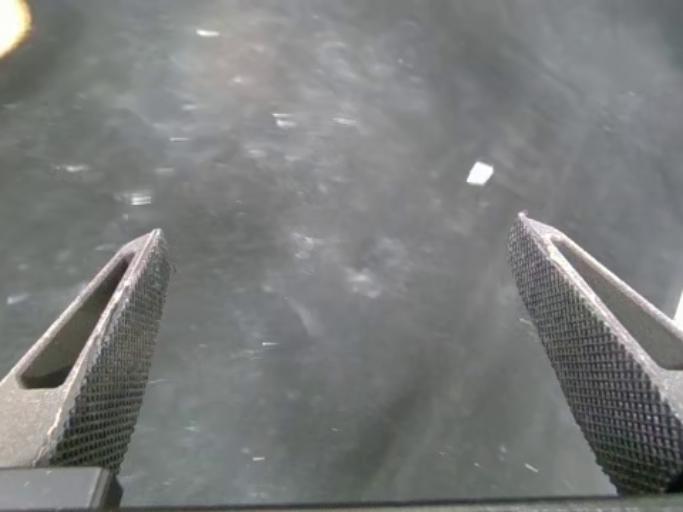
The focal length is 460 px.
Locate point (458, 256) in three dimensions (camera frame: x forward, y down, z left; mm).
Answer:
(315, 0, -78)

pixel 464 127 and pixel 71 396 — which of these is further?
pixel 464 127

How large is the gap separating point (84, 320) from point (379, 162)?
0.821 feet

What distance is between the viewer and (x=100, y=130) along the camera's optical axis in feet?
0.810

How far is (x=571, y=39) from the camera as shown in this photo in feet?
1.400

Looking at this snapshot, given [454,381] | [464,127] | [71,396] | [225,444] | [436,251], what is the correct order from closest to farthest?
[71,396] → [225,444] → [454,381] → [436,251] → [464,127]

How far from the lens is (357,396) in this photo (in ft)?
0.859

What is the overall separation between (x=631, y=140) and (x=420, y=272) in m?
0.255

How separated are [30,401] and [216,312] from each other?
0.576 feet

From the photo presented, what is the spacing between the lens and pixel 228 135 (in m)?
0.276

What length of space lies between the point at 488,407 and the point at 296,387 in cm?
12.4

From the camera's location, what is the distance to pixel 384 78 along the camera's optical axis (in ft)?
1.100

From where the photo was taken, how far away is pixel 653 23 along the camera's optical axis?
1.571ft

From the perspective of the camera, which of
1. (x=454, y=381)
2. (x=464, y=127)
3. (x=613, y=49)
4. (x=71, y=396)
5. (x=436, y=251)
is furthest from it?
(x=613, y=49)

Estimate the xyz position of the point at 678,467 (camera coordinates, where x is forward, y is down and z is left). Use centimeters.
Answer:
(7.5, 3.2, -5.1)

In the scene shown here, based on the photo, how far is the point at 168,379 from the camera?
22.6 centimetres

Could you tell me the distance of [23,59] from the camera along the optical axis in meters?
0.241

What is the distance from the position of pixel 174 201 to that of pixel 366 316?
0.427ft

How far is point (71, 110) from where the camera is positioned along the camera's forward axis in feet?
0.799

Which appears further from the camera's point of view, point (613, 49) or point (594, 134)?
point (613, 49)

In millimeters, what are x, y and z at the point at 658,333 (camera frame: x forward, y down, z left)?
(89, 14, -57)

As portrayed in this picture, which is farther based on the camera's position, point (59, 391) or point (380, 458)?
point (380, 458)

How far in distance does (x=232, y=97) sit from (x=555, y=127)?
0.262 metres
